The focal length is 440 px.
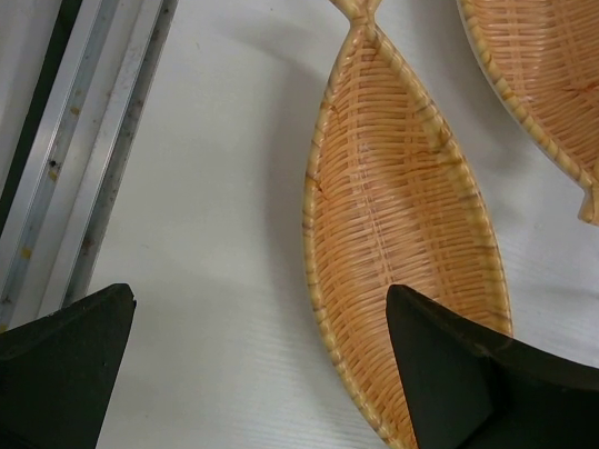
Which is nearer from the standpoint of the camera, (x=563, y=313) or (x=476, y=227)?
(x=476, y=227)

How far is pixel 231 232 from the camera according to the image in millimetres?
230

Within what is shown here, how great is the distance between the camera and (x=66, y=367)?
3.82 inches

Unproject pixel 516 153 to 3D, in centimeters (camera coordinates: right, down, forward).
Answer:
(13.5, -4.4, 27.8)

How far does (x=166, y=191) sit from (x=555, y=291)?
0.247m

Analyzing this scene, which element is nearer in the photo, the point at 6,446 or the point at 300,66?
the point at 6,446

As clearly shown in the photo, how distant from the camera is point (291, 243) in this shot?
23.8cm

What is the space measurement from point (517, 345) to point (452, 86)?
0.215 metres

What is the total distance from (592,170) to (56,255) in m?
0.294

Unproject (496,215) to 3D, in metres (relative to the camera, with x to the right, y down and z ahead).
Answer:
(0.121, -0.006, 0.273)

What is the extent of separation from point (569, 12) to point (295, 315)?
0.244 m

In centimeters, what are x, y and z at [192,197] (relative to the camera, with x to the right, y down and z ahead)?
(-5.6, -1.4, 22.6)

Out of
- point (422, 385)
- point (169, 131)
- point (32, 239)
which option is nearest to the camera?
point (422, 385)

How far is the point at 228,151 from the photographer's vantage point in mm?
232

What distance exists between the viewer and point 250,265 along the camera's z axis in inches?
9.13

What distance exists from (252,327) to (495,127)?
0.191m

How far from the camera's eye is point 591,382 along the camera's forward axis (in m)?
0.066

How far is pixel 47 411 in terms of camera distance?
89 millimetres

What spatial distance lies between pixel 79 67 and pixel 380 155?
18.4 centimetres

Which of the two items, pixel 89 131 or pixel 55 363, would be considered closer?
pixel 55 363

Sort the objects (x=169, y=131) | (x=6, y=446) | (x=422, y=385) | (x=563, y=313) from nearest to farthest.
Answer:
(x=6, y=446) → (x=422, y=385) → (x=169, y=131) → (x=563, y=313)

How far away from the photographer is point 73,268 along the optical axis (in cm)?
22.5

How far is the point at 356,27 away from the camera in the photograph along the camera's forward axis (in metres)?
0.200
